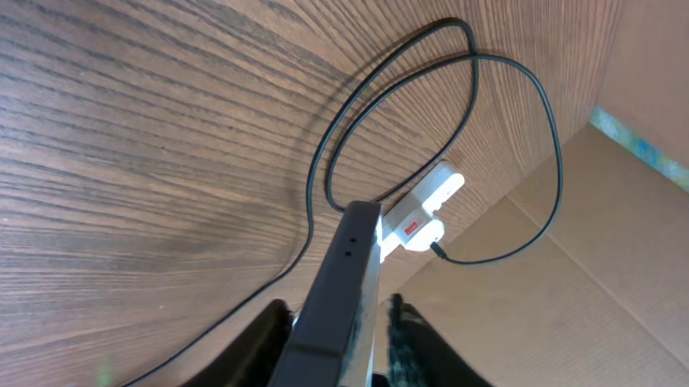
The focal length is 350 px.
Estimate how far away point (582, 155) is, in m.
0.689
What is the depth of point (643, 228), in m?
0.623
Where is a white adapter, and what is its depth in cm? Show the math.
Position in the image: (412, 227)
Edges: (402, 199), (440, 237)
Span in pixels = √((440 - 402)² + (237 - 199)²) = 54 px
True span ≈ 6.6 cm
Depth = focal length × true span / span in pixels = 350 × 6.6 / 54 = 42.8 cm
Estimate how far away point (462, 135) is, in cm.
40.4
